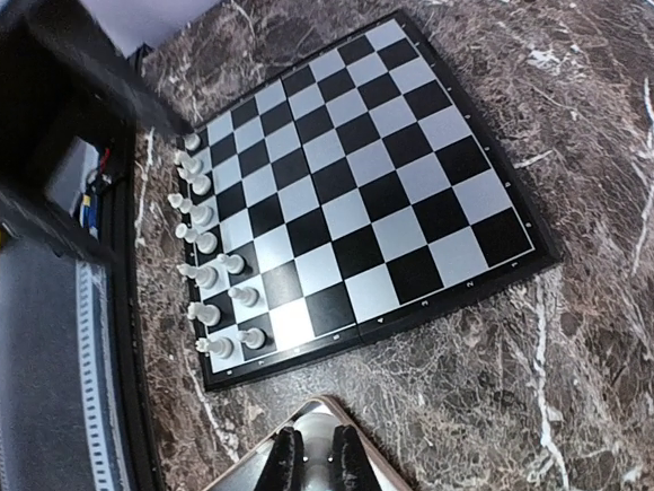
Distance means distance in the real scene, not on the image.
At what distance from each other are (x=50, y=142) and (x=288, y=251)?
0.194 metres

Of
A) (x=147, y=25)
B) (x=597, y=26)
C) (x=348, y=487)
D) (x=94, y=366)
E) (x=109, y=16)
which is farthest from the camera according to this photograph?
(x=147, y=25)

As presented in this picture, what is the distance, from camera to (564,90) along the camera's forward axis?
0.839ft

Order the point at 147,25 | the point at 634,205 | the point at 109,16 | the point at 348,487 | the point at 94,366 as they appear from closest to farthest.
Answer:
the point at 348,487 → the point at 634,205 → the point at 94,366 → the point at 109,16 → the point at 147,25

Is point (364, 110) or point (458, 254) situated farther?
point (364, 110)

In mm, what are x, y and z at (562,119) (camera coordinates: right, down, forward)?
(182, -97, 251)

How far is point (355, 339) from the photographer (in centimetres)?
25.6

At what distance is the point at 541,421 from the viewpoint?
0.202 m

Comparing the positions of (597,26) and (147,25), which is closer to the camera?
(597,26)

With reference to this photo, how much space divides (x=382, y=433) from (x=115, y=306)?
32.7 centimetres

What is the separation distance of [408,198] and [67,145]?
21.5cm

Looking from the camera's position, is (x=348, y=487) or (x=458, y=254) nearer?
(x=348, y=487)

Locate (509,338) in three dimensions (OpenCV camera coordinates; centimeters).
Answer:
(11.9, 6.0, 22.8)

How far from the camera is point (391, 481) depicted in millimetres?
219

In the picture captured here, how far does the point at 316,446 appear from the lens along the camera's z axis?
93mm

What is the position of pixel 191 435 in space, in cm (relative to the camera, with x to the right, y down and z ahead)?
(-12.1, 17.1, 30.5)

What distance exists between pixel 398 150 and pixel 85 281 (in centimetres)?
41.4

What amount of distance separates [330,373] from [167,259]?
21.5 centimetres

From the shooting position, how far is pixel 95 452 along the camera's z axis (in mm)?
345

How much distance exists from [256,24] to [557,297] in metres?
0.464

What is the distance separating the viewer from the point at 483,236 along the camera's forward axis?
0.785 feet

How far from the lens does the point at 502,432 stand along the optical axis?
0.692ft

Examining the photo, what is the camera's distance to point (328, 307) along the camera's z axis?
0.271 m
